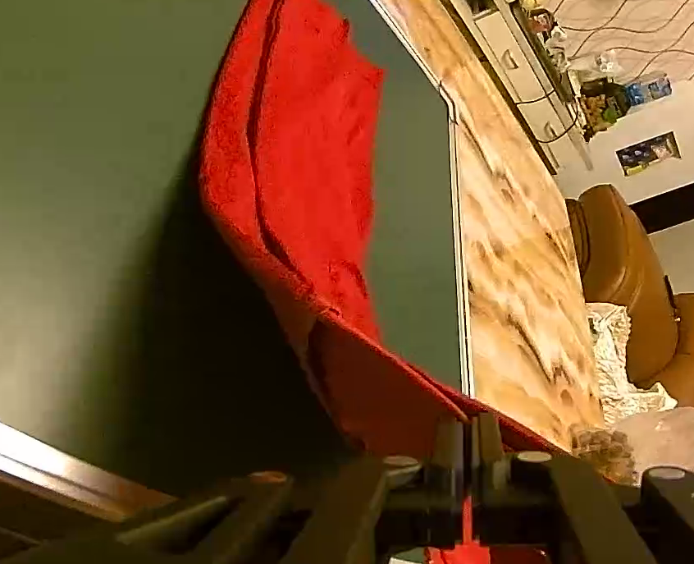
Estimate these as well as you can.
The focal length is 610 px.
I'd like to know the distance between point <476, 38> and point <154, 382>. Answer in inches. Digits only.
84.7

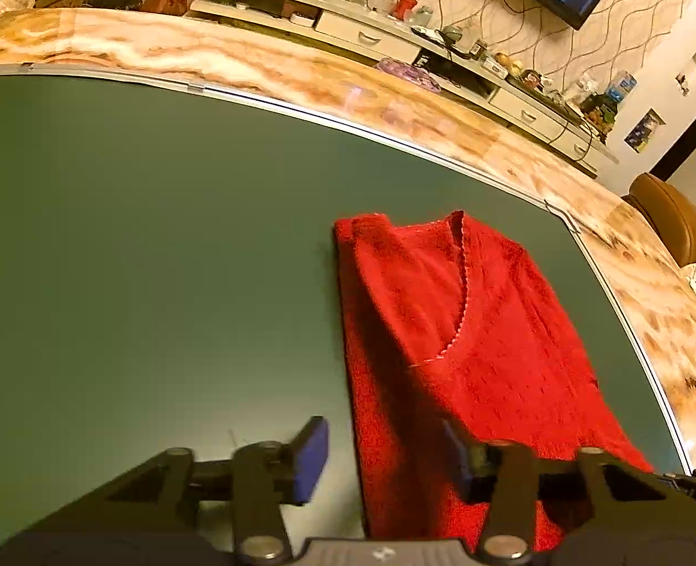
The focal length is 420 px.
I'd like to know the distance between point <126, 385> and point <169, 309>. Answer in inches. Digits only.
1.7

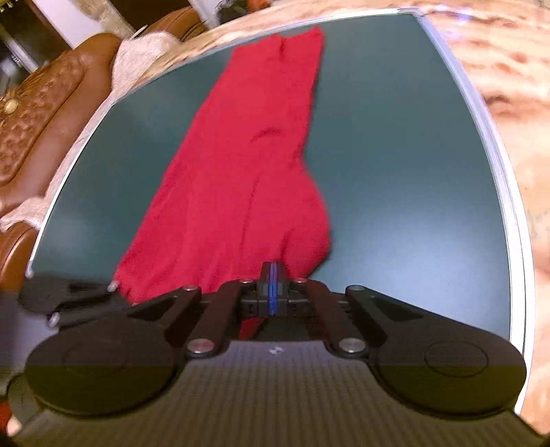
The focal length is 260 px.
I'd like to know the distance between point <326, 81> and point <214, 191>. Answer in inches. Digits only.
7.1

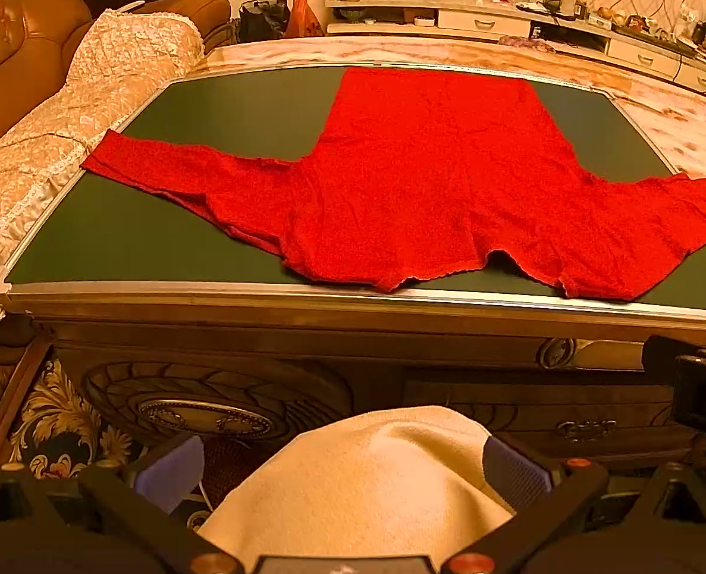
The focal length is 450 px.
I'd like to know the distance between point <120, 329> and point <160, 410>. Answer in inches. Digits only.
7.5

